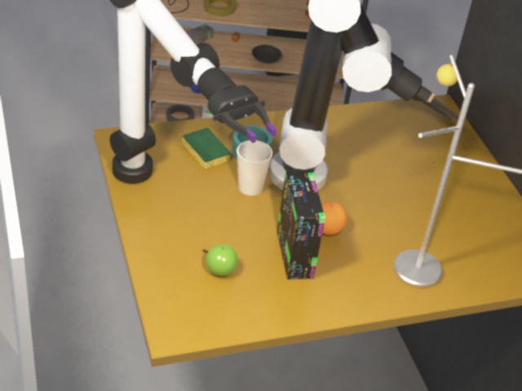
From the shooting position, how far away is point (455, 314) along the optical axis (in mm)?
2059

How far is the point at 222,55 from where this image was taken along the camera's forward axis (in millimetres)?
3363

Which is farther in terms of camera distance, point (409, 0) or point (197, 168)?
point (409, 0)

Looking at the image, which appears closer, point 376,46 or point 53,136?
point 376,46

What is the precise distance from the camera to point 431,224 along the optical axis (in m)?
2.015

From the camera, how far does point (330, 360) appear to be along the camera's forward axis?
3063 mm

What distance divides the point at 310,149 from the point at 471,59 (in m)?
0.595

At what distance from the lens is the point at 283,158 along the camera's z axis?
7.258 ft

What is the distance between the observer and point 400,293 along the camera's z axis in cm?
206.0

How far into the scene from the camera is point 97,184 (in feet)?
11.761

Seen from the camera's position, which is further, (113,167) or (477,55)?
(477,55)

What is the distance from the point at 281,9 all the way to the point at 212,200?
1.274 m

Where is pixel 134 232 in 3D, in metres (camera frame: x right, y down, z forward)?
(-0.282, 0.083, 2.121)

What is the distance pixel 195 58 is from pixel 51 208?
1601 mm

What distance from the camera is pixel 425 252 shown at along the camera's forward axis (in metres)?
2.143

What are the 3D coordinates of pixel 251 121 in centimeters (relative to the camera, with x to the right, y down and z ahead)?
(-2.4, -19.1, 246.5)

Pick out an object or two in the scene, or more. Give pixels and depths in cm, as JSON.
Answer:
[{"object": "ball", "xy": [446, 75], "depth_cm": 184.6}, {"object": "box", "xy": [300, 225], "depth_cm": 195.1}]

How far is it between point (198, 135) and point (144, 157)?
165 mm
